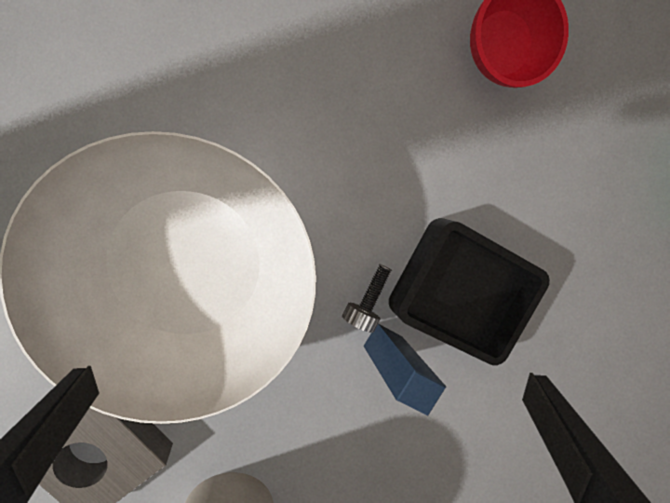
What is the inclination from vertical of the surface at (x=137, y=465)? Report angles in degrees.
90
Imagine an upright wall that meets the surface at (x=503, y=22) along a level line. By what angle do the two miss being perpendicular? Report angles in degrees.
0
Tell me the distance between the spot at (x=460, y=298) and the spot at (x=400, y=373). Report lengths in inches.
3.5
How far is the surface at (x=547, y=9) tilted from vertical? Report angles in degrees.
14
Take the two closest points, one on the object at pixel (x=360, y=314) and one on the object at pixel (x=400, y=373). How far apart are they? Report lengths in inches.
0.2
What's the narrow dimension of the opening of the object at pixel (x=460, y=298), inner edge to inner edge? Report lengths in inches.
2.5
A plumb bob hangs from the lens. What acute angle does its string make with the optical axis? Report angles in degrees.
14
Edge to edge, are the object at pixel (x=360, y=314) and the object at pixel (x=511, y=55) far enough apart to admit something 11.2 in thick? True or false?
False
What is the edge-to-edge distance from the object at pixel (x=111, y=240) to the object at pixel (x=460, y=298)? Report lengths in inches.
2.6
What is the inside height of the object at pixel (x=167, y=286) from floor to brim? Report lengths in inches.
2.1
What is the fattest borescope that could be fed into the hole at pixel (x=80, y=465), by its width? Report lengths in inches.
1.2
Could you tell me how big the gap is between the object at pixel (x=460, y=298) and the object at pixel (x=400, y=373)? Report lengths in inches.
0.5
